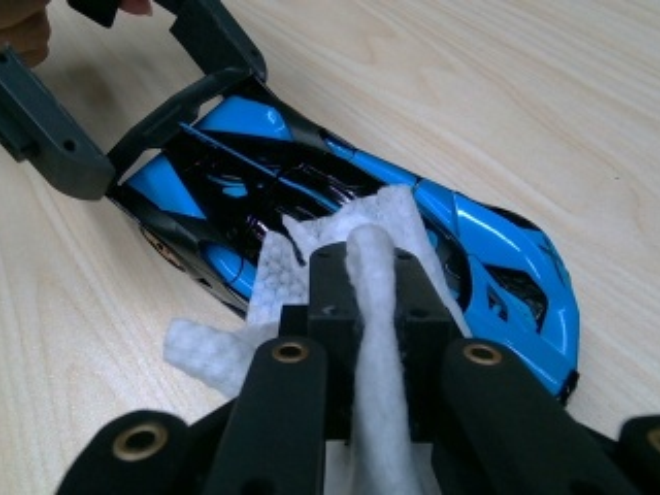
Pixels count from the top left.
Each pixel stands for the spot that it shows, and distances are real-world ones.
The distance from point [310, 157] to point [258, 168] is 0.017 m.
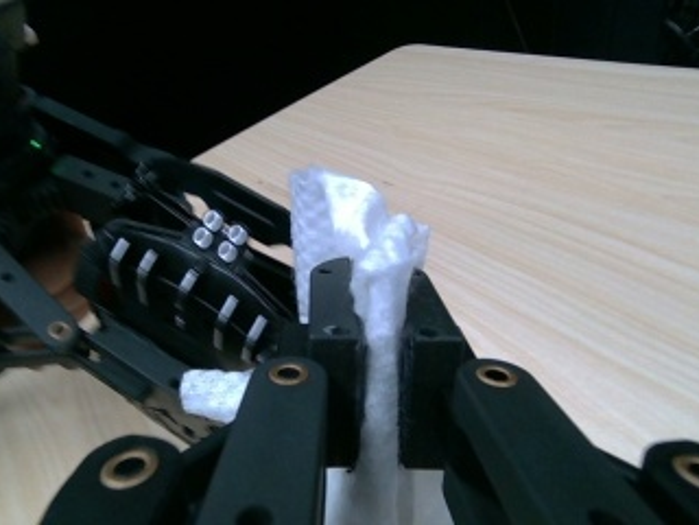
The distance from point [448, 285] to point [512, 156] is 0.145 m.
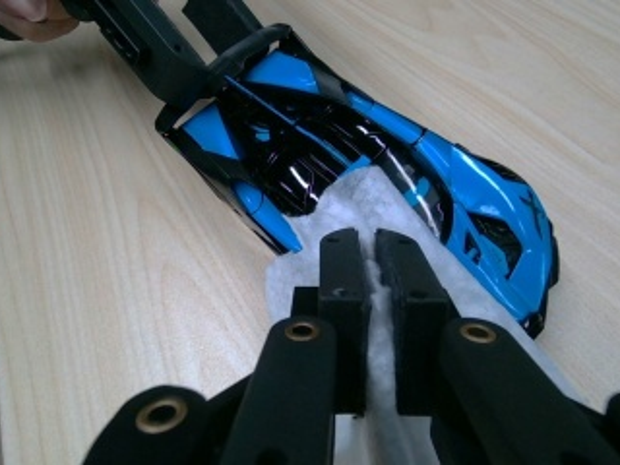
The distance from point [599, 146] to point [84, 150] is 0.231 m.
